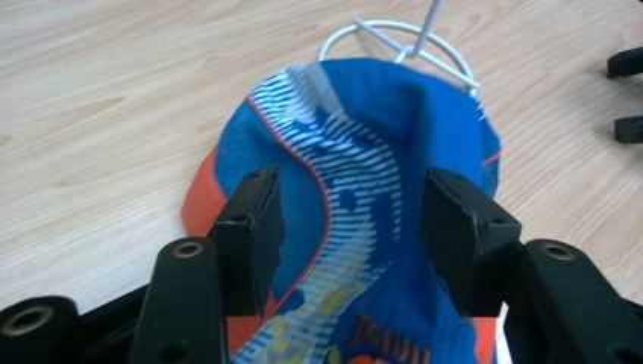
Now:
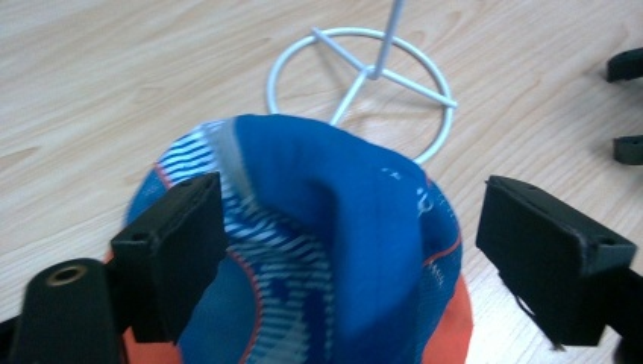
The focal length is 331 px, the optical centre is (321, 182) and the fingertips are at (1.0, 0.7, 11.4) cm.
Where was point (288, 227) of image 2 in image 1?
[364, 139]
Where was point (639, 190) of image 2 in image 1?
[637, 164]
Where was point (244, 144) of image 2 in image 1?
[332, 75]
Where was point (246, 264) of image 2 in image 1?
[320, 179]
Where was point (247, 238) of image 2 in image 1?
[330, 148]
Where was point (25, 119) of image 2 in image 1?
[111, 75]
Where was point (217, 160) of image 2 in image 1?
[301, 93]
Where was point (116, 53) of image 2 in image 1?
[186, 29]
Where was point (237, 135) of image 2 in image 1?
[324, 70]
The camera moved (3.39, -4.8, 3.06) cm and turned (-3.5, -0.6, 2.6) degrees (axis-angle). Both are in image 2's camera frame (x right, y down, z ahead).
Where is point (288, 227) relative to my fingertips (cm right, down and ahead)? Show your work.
Same point in image 1: (364, 139)
Lens distortion: small
Corrected for the turn = (364, 139) rotated by (3.5, 0.6, -2.6) degrees = (365, 116)
Disparity in y = 116 - 227 = -111 px
Pixels from centre = 116 - 182 = -66 px
Depth = (focal length · move down - pixels from centre · move ahead) / disparity = (331 · (-4.8) - (-66) · 3.06) / (-111) = (-1588.8 - (-201.96)) / (-111) = -1386.84 / (-111) = 12.5 cm
Right of the camera = (x - centre x) · depth / focal length = (288 - 321) · 12.5 / 331 = -1.2 cm
Down from the camera = (y - centre y) · depth / focal length = (227 - 182) · 12.5 / 331 = 1.7 cm
Offset = (right, down, depth) - fingertips = (-1.2, 1.7, 12.5) - (1.0, 0.7, 11.4) = (-2.2, 1.0, 1.1) cm
Between the fingers? maybe
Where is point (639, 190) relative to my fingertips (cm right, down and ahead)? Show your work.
Same point in image 1: (637, 164)
Lens distortion: small
Corrected for the turn = (637, 164) rotated by (3.5, 0.6, -2.6) degrees = (644, 129)
Disparity in y = 129 - 190 = -61 px
Pixels from centre = 129 - 182 = -53 px
Depth = (focal length · move down - pixels from centre · move ahead) / disparity = (331 · (-4.8) - (-53) · 3.06) / (-61) = (-1588.8 - (-162.18)) / (-61) = -1426.62 / (-61) = 23.4 cm
Right of the camera ≈ 22.7 cm
Down from the camera ≈ 0.6 cm
Offset = (right, down, depth) - fingertips = (22.7, 0.6, 23.4) - (1.0, 0.7, 11.4) = (21.7, -0.1, 12.0) cm
Between the fingers? no
